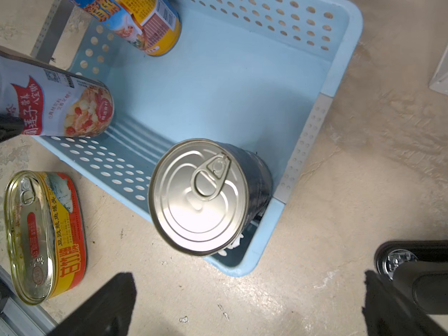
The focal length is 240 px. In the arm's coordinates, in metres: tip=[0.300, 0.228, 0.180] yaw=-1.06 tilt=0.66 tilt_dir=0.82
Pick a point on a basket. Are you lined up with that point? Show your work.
Basket: at (245, 82)
Where the gripper would land if it went straight down: (285, 230)
Error right in the picture: about -0.043 m
Error up in the picture: about 0.154 m
Picture right, in the arm's axes = (cos(yaw), sin(yaw)) = (cos(-1.06), sin(-1.06)) = (0.489, -0.872)
Picture up, in the arm's axes = (-sin(yaw), cos(yaw)) = (0.872, 0.489)
Move = error right * picture right + error up * picture up = -0.043 * (0.489, -0.872) + 0.154 * (0.872, 0.489) = (0.113, 0.113) m
Target = tip + move = (0.300, 0.228) + (0.113, 0.113) = (0.413, 0.341) m
Distance to move = sqrt(0.113^2 + 0.113^2) = 0.160 m
Lined up (within 0.02 m)? 0.160 >= 0.02, so no
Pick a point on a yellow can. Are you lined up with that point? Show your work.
Yellow can: at (46, 241)
Where the gripper would land if it went straight down: (285, 230)
Error right in the picture: about -0.278 m
Error up in the picture: about -0.020 m
Picture right, in the arm's axes = (cos(yaw), sin(yaw)) = (cos(-1.06), sin(-1.06)) = (0.489, -0.872)
Picture up, in the arm's axes = (-sin(yaw), cos(yaw)) = (0.872, 0.489)
Move = error right * picture right + error up * picture up = -0.278 * (0.489, -0.872) + (-0.020) * (0.872, 0.489) = (-0.153, 0.233) m
Target = tip + move = (0.300, 0.228) + (-0.153, 0.233) = (0.147, 0.461) m
Distance to move = sqrt((-0.153)^2 + 0.233^2) = 0.279 m
Lined up (within 0.02 m)? 0.279 >= 0.02, so no
